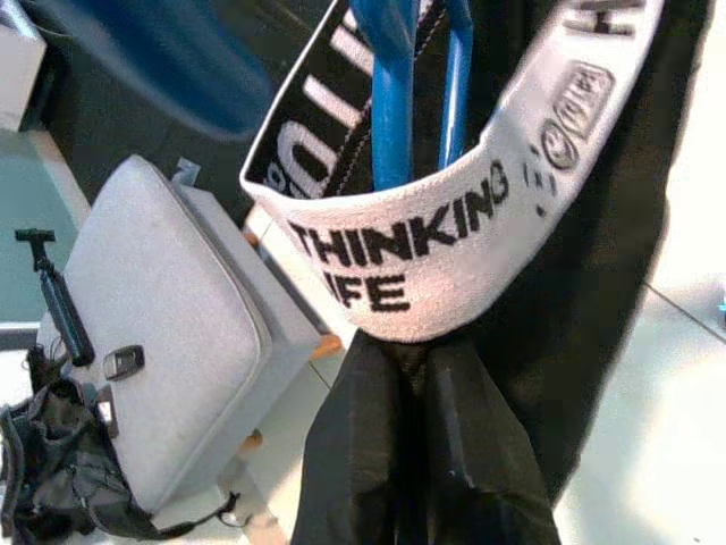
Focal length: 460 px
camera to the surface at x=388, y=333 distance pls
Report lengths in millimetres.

76 millimetres.

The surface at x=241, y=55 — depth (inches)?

2.8 inches.

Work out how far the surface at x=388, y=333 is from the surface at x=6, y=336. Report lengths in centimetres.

119.0 centimetres.

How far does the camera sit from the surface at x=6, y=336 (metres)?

0.975 metres.

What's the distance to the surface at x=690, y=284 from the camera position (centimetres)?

61.4 centimetres.

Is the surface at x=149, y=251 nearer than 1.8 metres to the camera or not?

Yes.

